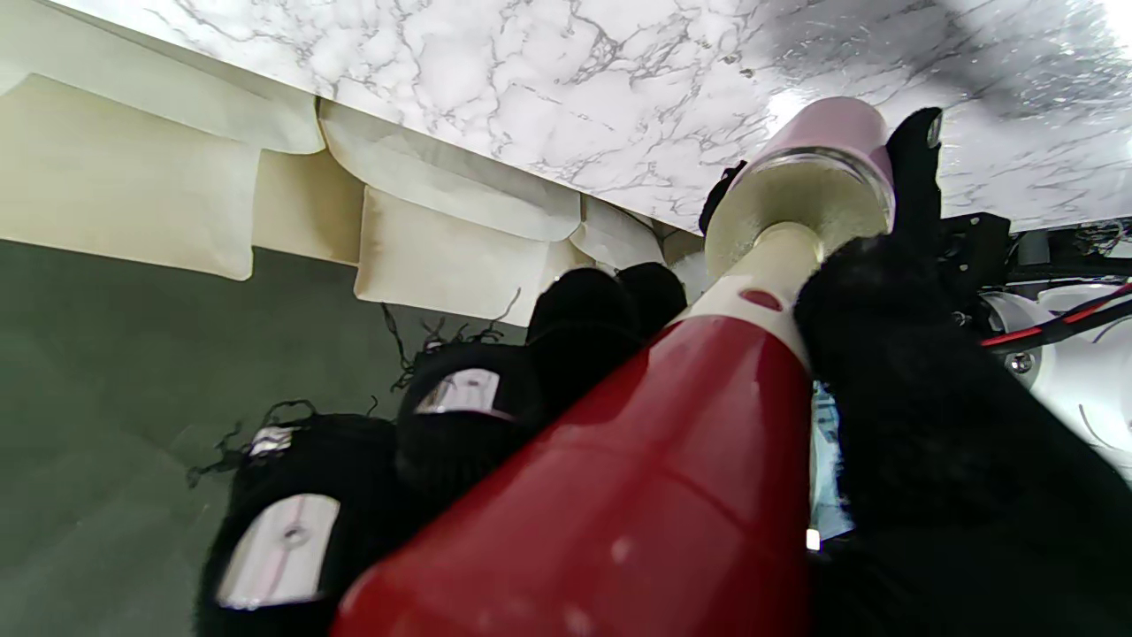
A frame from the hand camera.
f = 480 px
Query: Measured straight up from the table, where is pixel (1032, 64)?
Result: Approx. 0.0 centimetres
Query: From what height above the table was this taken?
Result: Approx. 24.4 centimetres
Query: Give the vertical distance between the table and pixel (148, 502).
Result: Approx. 38.3 centimetres
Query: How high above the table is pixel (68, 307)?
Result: Approx. 21.0 centimetres
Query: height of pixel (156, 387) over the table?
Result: Approx. 27.8 centimetres
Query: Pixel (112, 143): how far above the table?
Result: Approx. 5.5 centimetres
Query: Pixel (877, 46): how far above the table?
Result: Approx. 0.0 centimetres
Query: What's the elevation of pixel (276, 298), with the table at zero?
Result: Approx. 17.9 centimetres
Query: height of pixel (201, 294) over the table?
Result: Approx. 18.4 centimetres
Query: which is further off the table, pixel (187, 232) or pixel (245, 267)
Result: Pixel (245, 267)
